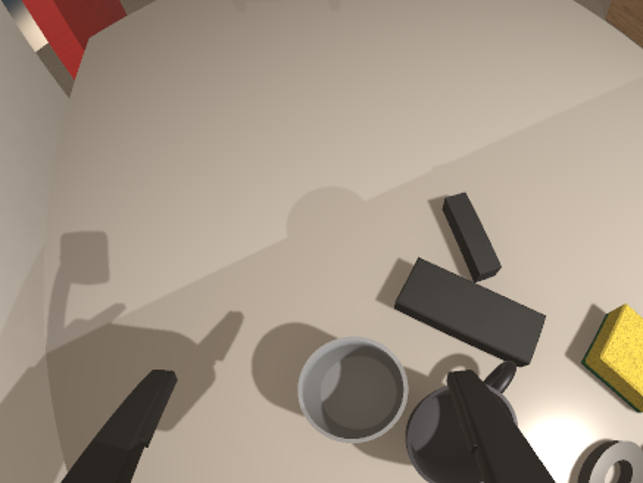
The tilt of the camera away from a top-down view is 28°.
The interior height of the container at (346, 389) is 2.3 inches.
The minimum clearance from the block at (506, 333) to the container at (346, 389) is 1.6 inches.
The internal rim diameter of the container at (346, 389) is 2.5 inches.
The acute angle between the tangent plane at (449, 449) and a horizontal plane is 0°.
